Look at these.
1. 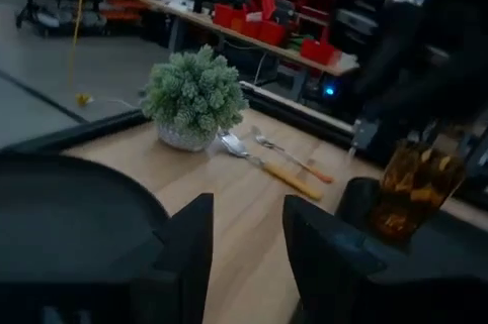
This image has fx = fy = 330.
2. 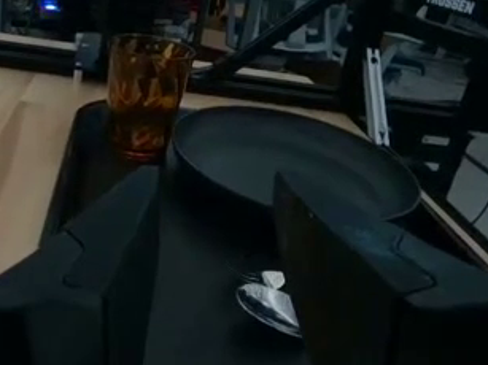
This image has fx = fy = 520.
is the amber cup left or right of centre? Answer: Left.
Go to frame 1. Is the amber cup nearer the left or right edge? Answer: Right.
